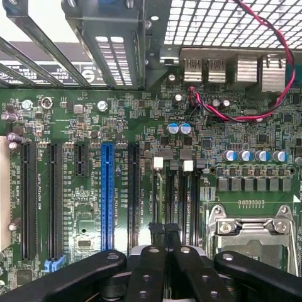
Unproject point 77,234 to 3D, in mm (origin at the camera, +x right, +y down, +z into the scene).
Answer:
(-59, 67, 198)

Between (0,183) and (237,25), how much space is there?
0.626 ft

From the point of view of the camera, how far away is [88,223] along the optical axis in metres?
0.198

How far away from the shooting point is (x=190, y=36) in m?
0.147

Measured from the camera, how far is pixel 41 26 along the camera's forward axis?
0.098m

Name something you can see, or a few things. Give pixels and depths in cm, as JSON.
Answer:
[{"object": "silver processor socket", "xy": [255, 227], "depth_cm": 19.6}]

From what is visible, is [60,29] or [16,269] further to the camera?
[16,269]

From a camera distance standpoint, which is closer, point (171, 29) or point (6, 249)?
point (171, 29)

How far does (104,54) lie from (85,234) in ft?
0.462

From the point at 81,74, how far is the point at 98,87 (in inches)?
1.37

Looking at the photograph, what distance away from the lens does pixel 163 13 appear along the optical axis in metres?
0.120

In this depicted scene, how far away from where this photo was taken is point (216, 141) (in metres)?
0.200

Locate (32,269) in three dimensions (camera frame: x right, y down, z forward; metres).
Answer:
(-0.095, 0.096, 0.198)

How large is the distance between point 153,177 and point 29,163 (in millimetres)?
96

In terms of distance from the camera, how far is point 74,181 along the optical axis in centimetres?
19.8

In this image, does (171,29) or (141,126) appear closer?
(171,29)

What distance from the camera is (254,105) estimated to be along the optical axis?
20.1 cm

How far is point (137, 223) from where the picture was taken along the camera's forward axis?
0.198 meters
